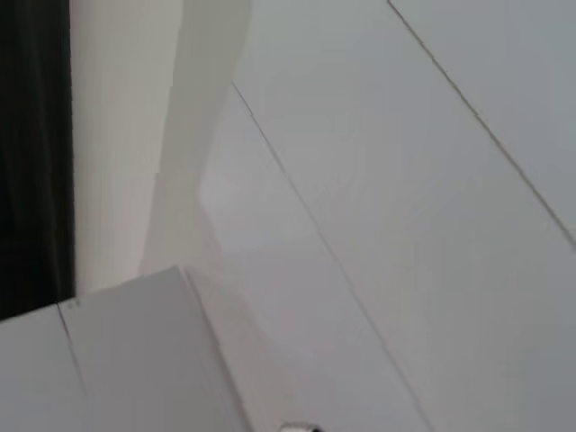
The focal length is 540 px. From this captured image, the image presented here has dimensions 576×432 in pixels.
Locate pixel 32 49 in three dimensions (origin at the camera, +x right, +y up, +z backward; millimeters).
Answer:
(-1109, 715, -2334)

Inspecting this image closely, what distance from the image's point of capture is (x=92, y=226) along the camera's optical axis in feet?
9.038

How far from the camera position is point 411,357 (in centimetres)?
83.4

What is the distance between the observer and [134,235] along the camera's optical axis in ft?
6.856

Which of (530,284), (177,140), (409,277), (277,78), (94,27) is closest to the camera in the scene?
(530,284)

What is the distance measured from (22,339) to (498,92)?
142.5cm

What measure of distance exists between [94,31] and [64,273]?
223.9 centimetres

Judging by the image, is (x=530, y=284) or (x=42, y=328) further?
(x=42, y=328)

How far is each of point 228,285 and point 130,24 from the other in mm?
826

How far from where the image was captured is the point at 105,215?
95.78 inches

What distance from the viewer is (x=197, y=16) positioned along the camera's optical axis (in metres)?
1.211

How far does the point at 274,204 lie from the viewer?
3.578ft

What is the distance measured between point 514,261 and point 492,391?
0.611 ft

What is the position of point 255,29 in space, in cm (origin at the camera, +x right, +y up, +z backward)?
(-7.2, 34.9, -100.9)

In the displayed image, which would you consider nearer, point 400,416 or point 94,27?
point 400,416

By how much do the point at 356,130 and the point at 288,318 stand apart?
482 mm

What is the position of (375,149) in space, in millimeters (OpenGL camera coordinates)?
(120, 101, -800)

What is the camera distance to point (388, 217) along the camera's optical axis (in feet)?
2.657

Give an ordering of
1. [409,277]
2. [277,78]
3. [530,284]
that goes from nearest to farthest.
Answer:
[530,284]
[409,277]
[277,78]

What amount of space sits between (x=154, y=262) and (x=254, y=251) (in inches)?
32.59

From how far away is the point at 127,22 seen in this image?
64.12 inches

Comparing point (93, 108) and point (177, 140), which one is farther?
point (93, 108)

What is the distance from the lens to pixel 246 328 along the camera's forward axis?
53.34 inches
